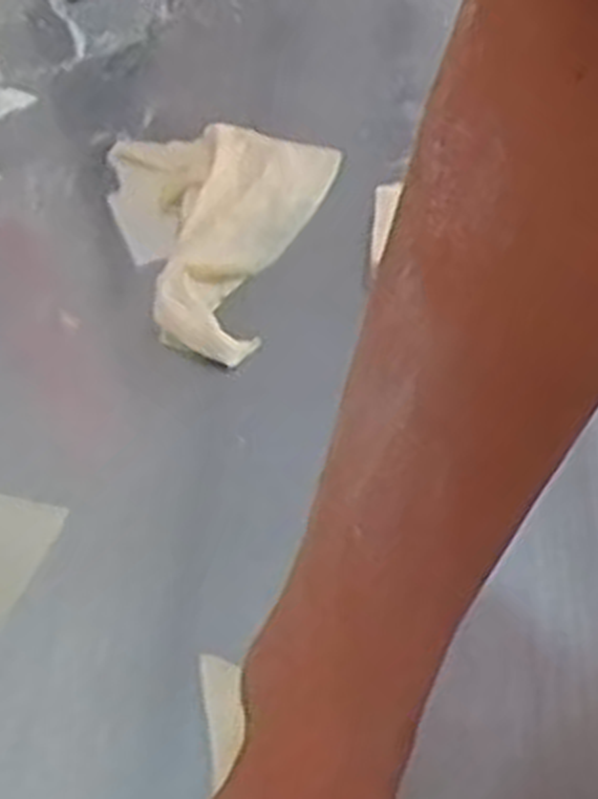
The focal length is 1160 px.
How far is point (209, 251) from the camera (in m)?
0.742
